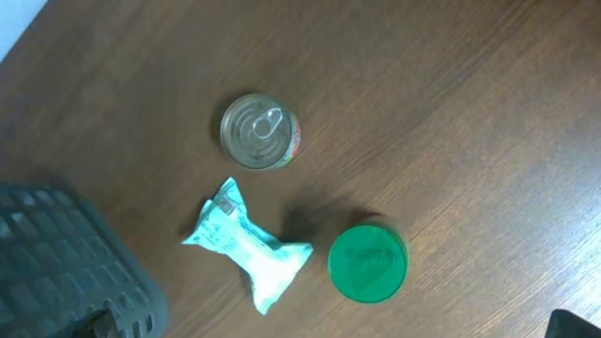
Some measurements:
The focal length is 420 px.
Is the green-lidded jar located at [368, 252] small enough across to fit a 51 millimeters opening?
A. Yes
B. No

B

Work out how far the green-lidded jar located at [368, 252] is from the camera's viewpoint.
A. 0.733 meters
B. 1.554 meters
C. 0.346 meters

C

